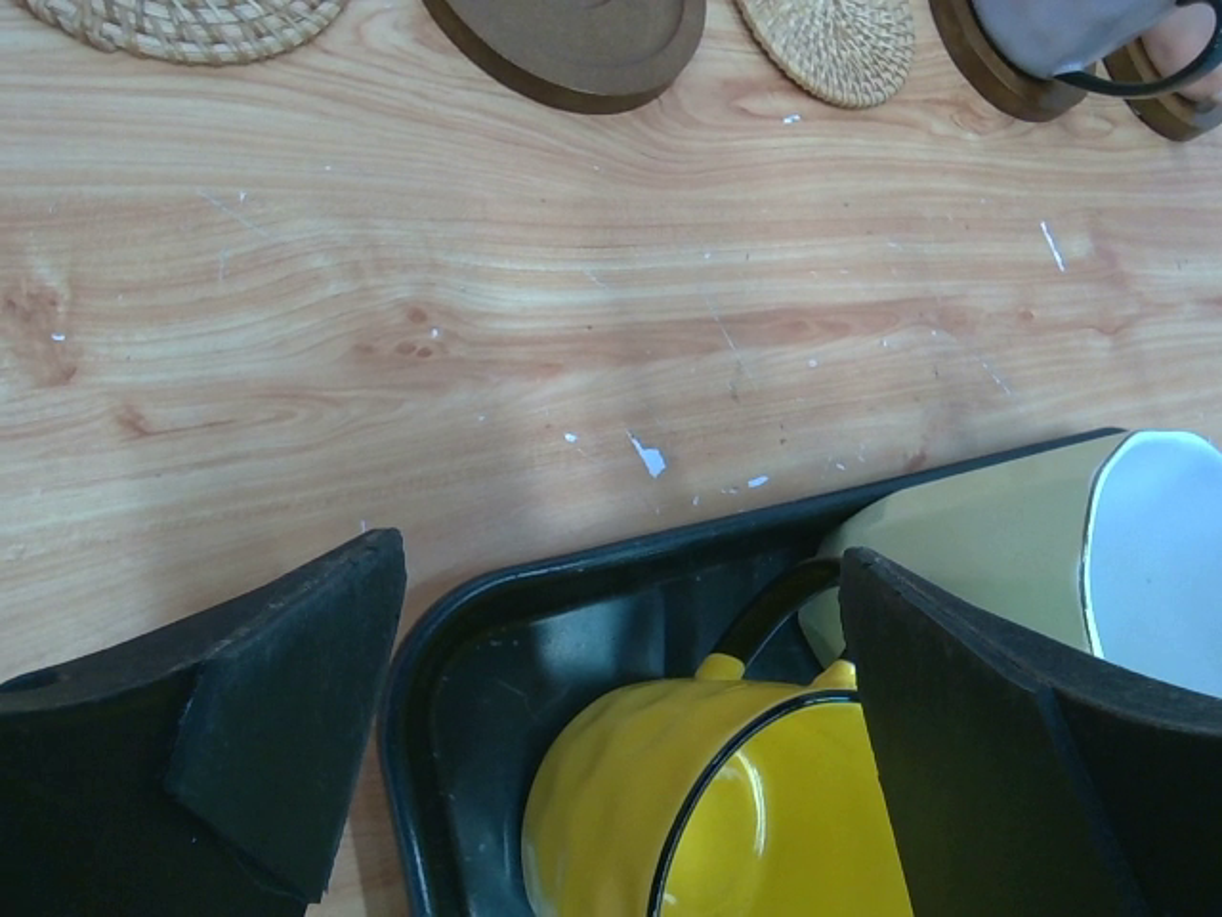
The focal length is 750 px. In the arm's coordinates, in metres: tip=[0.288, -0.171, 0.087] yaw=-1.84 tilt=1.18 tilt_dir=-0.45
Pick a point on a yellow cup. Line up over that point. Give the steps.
Yellow cup: at (778, 826)
Spot straight below the gripper: (539, 583)
Gap right in the picture ≈ 0.074 m
Gap up in the picture ≈ -0.062 m
Picture right, in the arm's axes = (cos(yaw), sin(yaw)) = (cos(-1.84), sin(-1.84)) = (-0.266, -0.964)
Picture up, in the arm's axes = (-sin(yaw), cos(yaw)) = (0.964, -0.266)
Move = gap right · picture right + gap up · picture up = 0.074 · (-0.266, -0.964) + (-0.062) · (0.964, -0.266) = (-0.079, -0.055) m
Target = tip + move = (0.288, -0.171) + (-0.079, -0.055) = (0.209, -0.226) m
Length of the move = √((-0.079)² + (-0.055)²) = 0.096 m
Lined up before moving (within 0.02 m)? 0.096 ≥ 0.02, so no
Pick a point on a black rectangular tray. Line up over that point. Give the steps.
Black rectangular tray: at (527, 640)
Spot straight below the gripper: (539, 583)
Gap right in the picture ≈ 0.005 m
Gap up in the picture ≈ -0.014 m
Picture right, in the arm's axes = (cos(yaw), sin(yaw)) = (cos(-1.84), sin(-1.84)) = (-0.266, -0.964)
Picture up, in the arm's axes = (-sin(yaw), cos(yaw)) = (0.964, -0.266)
Move = gap right · picture right + gap up · picture up = 0.005 · (-0.266, -0.964) + (-0.014) · (0.964, -0.266) = (-0.015, -0.001) m
Target = tip + move = (0.288, -0.171) + (-0.015, -0.001) = (0.273, -0.172) m
Length of the move = √((-0.015)² + (-0.001)²) = 0.015 m
Lined up before moving (within 0.02 m)? 0.015 < 0.02, so yes
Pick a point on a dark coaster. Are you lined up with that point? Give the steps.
Dark coaster: at (579, 56)
Spot straight below the gripper: (539, 583)
Gap right in the picture ≈ 0.005 m
Gap up in the picture ≈ 0.178 m
Picture right, in the arm's axes = (cos(yaw), sin(yaw)) = (cos(-1.84), sin(-1.84)) = (-0.266, -0.964)
Picture up, in the arm's axes = (-sin(yaw), cos(yaw)) = (0.964, -0.266)
Move = gap right · picture right + gap up · picture up = 0.005 · (-0.266, -0.964) + 0.178 · (0.964, -0.266) = (0.170, -0.052) m
Target = tip + move = (0.288, -0.171) + (0.170, -0.052) = (0.458, -0.223) m
Length of the move = √(0.170² + (-0.052)²) = 0.178 m
Lined up (within 0.02 m)? 0.178 ≥ 0.02, so no
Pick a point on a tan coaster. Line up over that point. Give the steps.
Tan coaster: at (846, 48)
Spot straight below the gripper: (539, 583)
Gap right in the picture ≈ 0.122 m
Gap up in the picture ≈ 0.233 m
Picture right, in the arm's axes = (cos(yaw), sin(yaw)) = (cos(-1.84), sin(-1.84)) = (-0.266, -0.964)
Picture up, in the arm's axes = (-sin(yaw), cos(yaw)) = (0.964, -0.266)
Move = gap right · picture right + gap up · picture up = 0.122 · (-0.266, -0.964) + 0.233 · (0.964, -0.266) = (0.192, -0.180) m
Target = tip + move = (0.288, -0.171) + (0.192, -0.180) = (0.480, -0.351) m
Length of the move = √(0.192² + (-0.180)²) = 0.263 m
Lined up before moving (within 0.02 m)? 0.263 ≥ 0.02, so no
